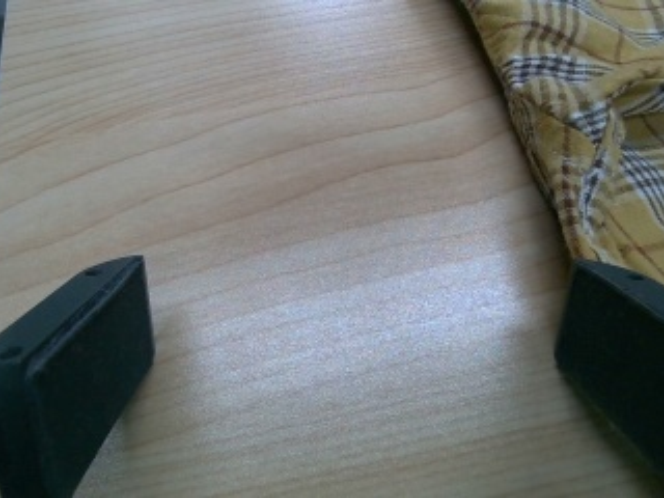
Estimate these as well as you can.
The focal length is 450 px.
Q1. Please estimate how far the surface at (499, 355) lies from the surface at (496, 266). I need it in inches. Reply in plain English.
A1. About 0.9 inches.

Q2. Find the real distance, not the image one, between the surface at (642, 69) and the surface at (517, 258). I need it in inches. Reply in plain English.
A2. I get 2.5 inches.

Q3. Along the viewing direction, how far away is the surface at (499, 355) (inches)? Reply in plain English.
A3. The camera is 3.9 inches from the surface at (499, 355).

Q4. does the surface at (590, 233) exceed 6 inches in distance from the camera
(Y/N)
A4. N

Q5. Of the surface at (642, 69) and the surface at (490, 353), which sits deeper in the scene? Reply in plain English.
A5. The surface at (642, 69) is further.

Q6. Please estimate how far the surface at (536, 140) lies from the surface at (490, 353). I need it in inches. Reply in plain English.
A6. Straight line: 2.2 inches.

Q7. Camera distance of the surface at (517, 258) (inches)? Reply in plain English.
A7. Around 4.4 inches.

